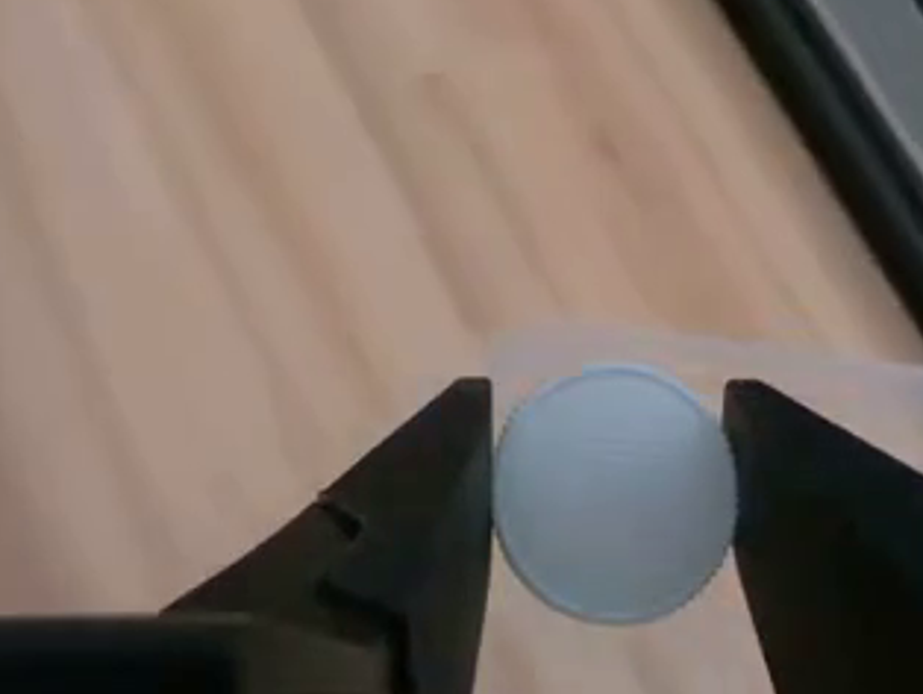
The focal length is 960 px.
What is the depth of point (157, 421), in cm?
23.9
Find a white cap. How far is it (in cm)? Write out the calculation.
Position in the image: (615, 471)
Opposite edges: (615, 366), (615, 621)
Size in pixels = 621 - 366 = 255 px
True size ~ 2.6 cm
Depth = focal length * true size / size in pixels = 960 * 2.6 / 255 = 9.8 cm
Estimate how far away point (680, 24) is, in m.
0.323
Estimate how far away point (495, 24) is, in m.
0.305
